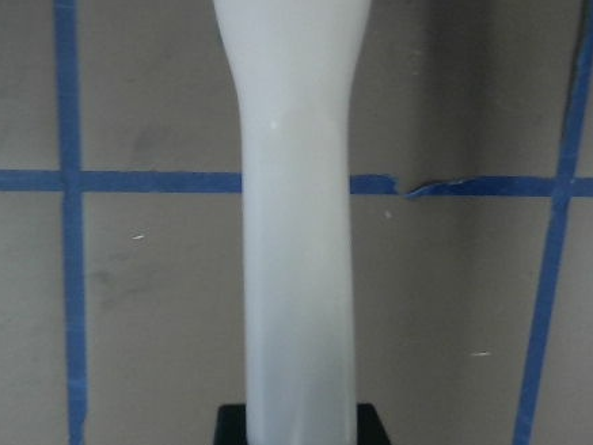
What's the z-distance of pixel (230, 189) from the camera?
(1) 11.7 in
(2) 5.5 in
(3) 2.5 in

1

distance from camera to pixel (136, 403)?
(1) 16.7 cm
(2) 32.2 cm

2

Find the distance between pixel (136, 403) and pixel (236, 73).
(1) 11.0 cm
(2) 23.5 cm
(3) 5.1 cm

2

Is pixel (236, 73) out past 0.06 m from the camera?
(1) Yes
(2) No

1

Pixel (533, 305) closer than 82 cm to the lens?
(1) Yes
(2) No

1

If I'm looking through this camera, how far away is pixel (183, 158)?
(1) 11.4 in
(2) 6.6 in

1

